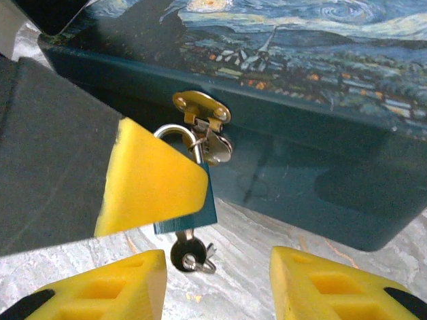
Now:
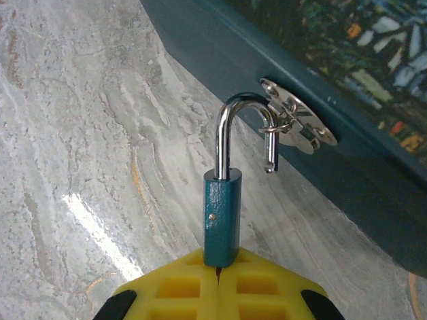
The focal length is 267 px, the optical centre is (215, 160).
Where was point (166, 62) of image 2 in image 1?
hidden
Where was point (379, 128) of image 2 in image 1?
moved
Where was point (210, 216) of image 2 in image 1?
moved
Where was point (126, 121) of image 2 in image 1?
hidden
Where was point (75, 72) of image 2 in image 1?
hidden
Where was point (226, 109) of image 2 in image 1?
moved
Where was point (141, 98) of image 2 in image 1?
hidden
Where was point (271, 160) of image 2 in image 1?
moved
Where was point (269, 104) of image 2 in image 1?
moved
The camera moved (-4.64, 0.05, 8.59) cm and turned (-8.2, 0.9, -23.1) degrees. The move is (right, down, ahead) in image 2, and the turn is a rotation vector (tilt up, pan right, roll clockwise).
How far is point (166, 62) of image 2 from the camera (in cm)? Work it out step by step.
Match in image 1: hidden, so can't triangulate
Depth ≈ 13.6 cm
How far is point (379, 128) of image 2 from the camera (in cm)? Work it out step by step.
Match in image 1: it moved, so can't triangulate
Depth ≈ 5.0 cm
